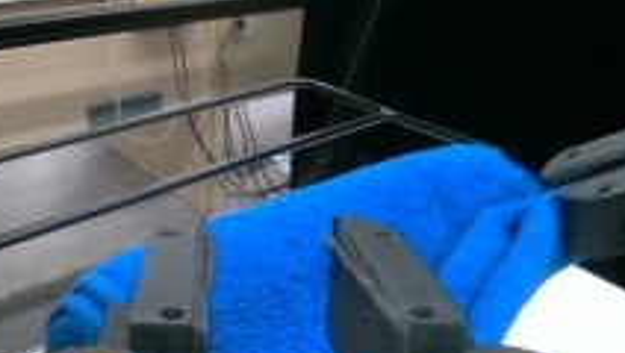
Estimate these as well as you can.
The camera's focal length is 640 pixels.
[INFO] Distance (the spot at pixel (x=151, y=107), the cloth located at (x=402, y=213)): 4.9 ft.
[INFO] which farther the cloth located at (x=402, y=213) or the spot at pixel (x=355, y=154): The spot at pixel (x=355, y=154).
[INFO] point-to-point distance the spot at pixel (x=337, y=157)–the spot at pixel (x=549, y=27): 1.8 ft.
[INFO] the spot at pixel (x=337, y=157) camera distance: 5.6 ft.
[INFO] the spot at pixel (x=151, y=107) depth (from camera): 5.3 ft.
